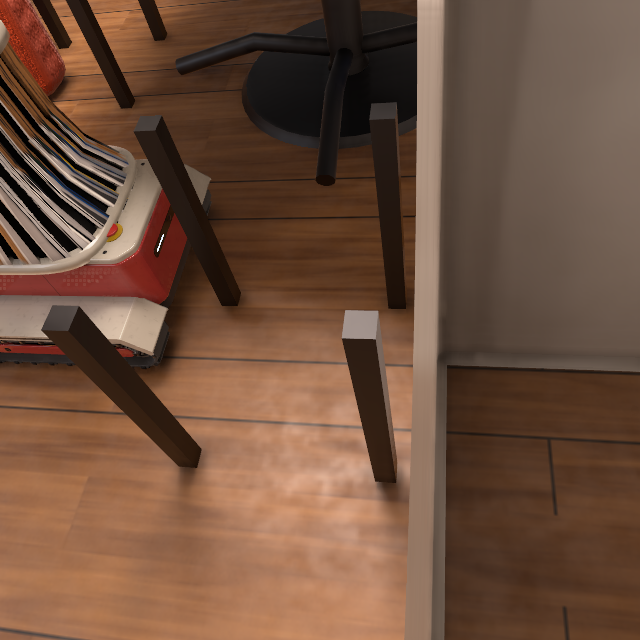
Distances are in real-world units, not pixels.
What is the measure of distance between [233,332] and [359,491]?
1.407 feet

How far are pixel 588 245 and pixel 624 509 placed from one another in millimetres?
422

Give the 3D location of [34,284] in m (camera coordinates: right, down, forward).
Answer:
(-0.564, -0.070, 1.141)

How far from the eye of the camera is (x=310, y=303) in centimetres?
121.9

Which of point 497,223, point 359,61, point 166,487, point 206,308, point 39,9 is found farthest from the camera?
point 39,9

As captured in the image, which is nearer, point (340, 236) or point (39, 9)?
point (340, 236)

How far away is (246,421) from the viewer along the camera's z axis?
1087 millimetres

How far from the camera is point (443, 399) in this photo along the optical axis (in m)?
1.048

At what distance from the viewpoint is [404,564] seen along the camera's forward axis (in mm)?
904

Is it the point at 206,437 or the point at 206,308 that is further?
the point at 206,308

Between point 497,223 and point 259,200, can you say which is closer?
point 497,223

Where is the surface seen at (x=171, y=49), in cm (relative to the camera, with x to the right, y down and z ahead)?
(-48.6, -88.6, 188.9)

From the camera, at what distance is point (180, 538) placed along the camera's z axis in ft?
3.222

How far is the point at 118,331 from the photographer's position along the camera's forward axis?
3.573 ft

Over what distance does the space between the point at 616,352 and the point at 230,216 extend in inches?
35.10

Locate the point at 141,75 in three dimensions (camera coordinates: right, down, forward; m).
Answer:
(-0.566, -0.775, 1.829)

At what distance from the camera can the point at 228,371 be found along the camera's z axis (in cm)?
115.6

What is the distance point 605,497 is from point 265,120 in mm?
1208

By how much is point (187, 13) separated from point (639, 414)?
6.201ft

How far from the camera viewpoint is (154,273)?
3.684 ft

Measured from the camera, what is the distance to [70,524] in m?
1.027

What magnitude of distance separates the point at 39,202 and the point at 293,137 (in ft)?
2.354

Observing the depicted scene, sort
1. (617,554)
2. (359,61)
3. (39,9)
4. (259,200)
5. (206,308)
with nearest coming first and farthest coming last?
(617,554) → (206,308) → (259,200) → (359,61) → (39,9)
